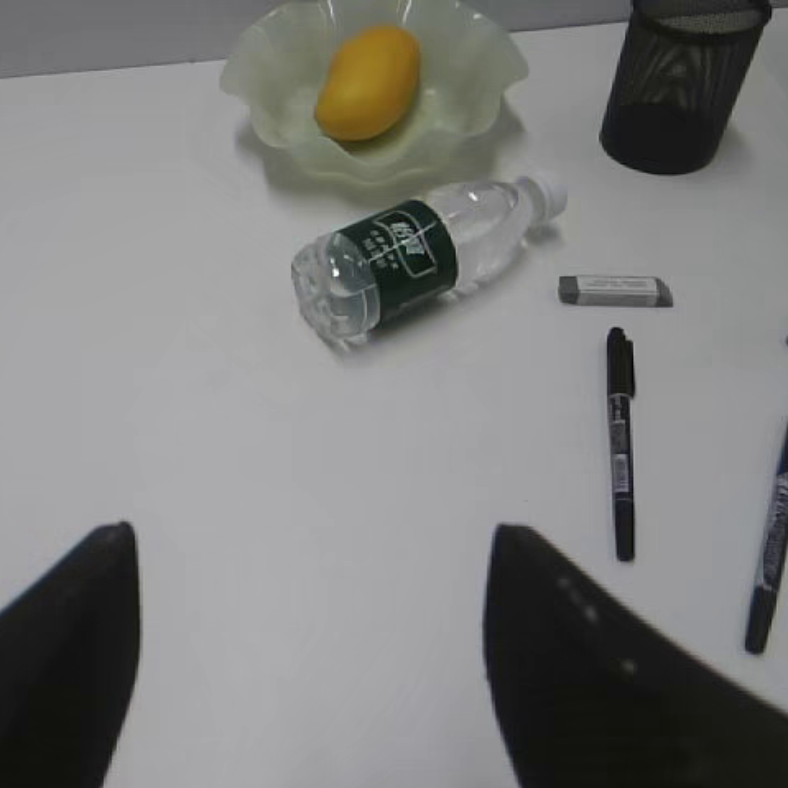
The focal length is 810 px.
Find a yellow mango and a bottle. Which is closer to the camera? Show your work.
Yellow mango: at (374, 74), depth ≈ 56.1 cm
Bottle: at (453, 237), depth ≈ 44.8 cm
Compare the depths: 44.8 < 56.1
Closer to the camera: bottle
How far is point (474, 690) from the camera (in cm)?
33.6
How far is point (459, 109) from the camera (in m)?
0.590
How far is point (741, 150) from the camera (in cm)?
56.0
